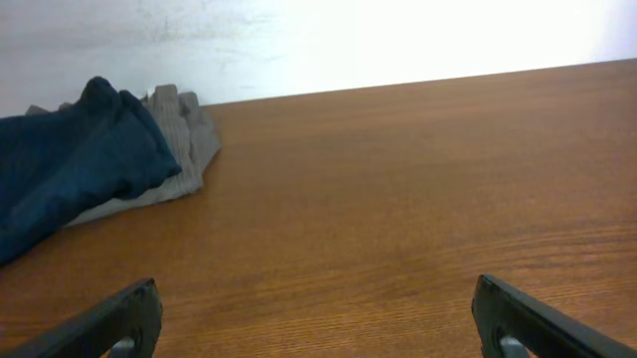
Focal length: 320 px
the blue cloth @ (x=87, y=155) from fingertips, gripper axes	24.3 centimetres to the left, 5.2 centimetres down and 24.1 centimetres forward.
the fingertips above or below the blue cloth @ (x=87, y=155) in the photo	Below.
